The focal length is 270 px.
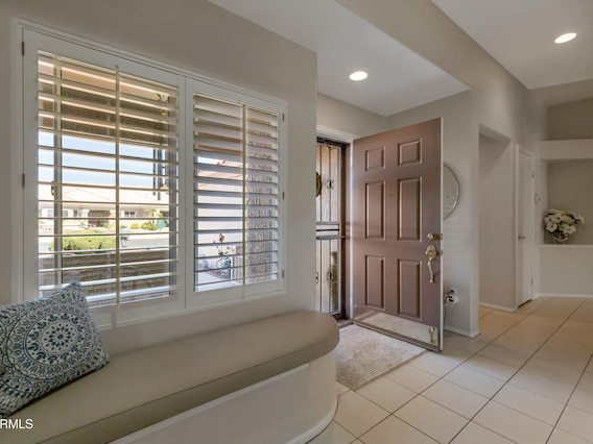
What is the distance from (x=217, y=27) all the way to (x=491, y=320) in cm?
402

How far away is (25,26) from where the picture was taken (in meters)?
1.11

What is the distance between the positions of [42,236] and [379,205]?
8.84 feet

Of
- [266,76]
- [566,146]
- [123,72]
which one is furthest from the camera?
[566,146]

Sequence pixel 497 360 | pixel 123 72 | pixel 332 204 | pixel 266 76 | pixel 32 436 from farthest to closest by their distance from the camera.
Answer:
pixel 332 204 → pixel 497 360 → pixel 266 76 → pixel 123 72 → pixel 32 436

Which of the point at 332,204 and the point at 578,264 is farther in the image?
the point at 578,264

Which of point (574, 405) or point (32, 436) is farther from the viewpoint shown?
point (574, 405)

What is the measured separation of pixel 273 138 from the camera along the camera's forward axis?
1839 mm

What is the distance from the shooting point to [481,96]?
2.90m

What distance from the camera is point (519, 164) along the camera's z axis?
3.66 metres

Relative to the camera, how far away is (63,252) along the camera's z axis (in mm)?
1159

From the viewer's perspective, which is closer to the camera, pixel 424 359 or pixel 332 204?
pixel 424 359

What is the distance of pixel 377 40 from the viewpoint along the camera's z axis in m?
1.97

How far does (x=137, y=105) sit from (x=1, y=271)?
928 millimetres

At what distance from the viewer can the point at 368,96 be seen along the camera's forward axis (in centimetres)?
294

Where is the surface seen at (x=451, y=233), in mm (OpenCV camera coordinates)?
(1675, 129, 2955)

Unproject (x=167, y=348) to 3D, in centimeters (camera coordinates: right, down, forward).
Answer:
(-64, 63, 134)

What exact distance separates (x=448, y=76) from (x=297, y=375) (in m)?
2.77

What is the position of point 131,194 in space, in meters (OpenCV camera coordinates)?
(-0.83, -0.14, 1.35)

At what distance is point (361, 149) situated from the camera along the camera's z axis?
312 cm

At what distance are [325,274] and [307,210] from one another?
4.88ft

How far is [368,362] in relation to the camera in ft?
7.77

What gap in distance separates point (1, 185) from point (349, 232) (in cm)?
291
